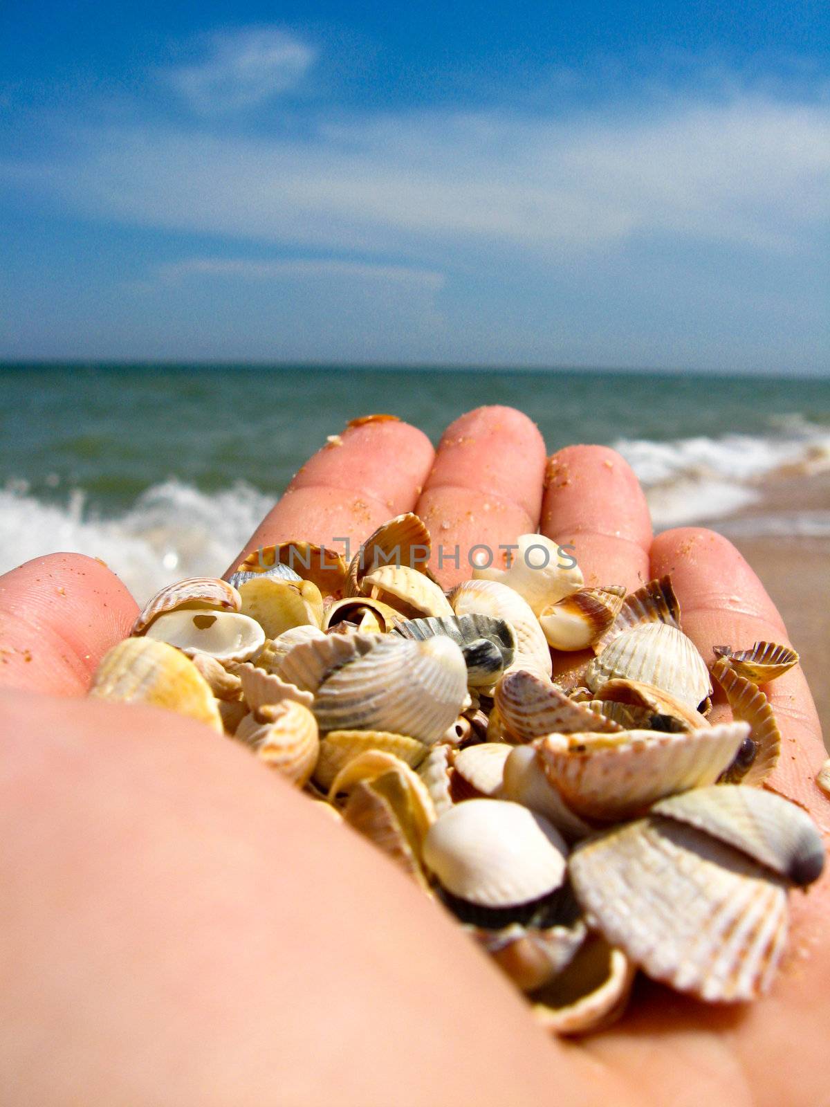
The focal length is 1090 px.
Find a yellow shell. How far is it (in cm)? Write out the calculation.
Position in the image: (155, 680)
Edge pixels: (101, 660), (216, 703)
Apparent size = sqrt((216 - 101)^2 + (703 - 660)^2) = 123 px
Actual size: about 1.6 cm
Distance from the camera = focal length * actual size / apparent size = 1090 * 1.6 / 123 = 14.2 cm
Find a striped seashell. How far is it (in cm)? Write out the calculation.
Position in the image: (684, 907)
Edge pixels: (578, 847), (777, 962)
Apparent size = sqrt((777 - 578)^2 + (962 - 847)^2) = 230 px
Actual size: about 2.7 cm
Distance from the camera = focal length * actual size / apparent size = 1090 * 2.7 / 230 = 12.8 cm
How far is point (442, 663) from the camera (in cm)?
15.5
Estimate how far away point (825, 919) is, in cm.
13.6
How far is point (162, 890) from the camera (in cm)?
10.4
